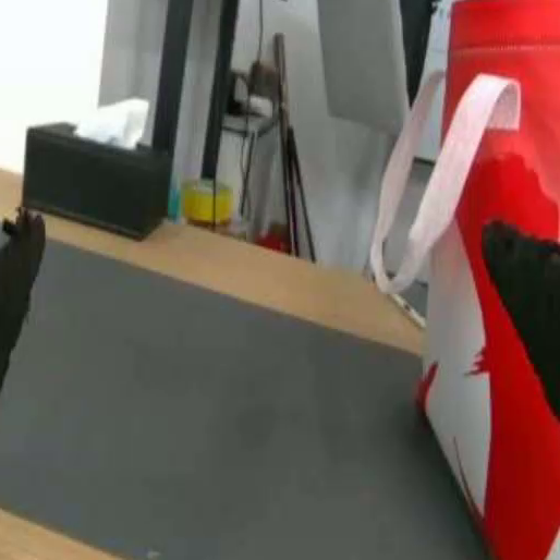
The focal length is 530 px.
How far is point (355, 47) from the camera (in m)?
1.844
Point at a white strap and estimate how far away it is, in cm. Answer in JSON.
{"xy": [490, 106], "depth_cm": 29.9}
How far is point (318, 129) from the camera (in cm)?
309.4
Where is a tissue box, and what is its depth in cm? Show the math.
Position in the image: (109, 187)
Opposite edges: (25, 159), (168, 201)
Size in pixels = √((168 - 25)² + (201 - 159)²) = 149 px
Physical size ≈ 22.2 cm
Depth = focal length × physical size / size in pixels = 530 × 22.2 / 149 = 79.0 cm
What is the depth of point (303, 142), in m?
3.124
